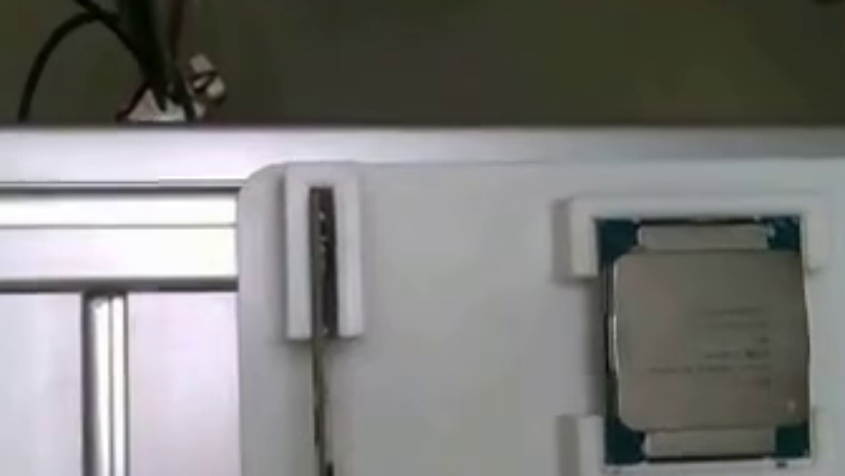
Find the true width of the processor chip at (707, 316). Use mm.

44 mm.

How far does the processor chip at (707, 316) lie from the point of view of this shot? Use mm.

209 mm.

